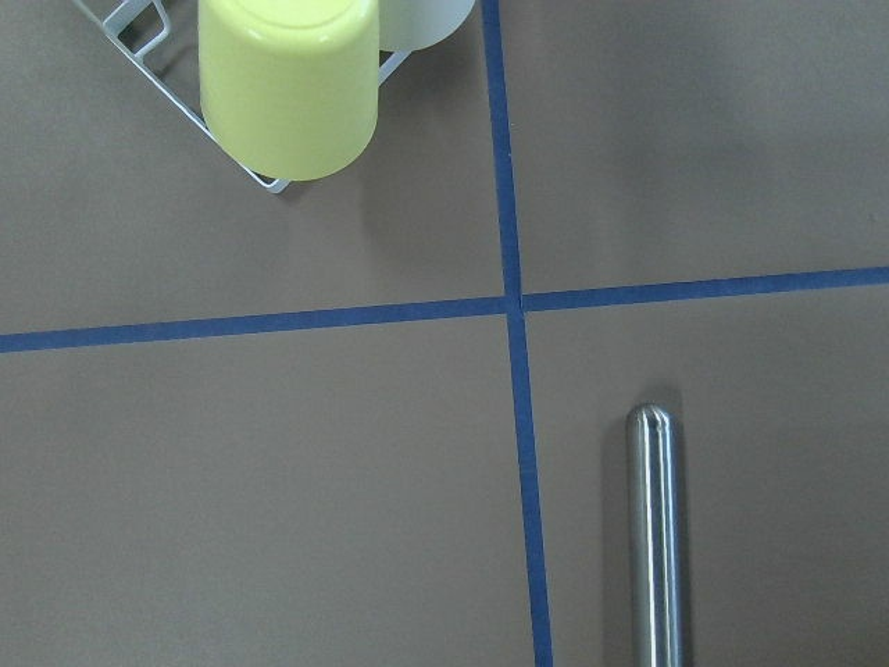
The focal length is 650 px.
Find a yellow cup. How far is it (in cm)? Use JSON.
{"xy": [288, 66], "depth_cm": 21.3}
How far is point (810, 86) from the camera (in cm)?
36.3
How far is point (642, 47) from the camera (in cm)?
36.4
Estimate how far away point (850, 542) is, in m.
0.36
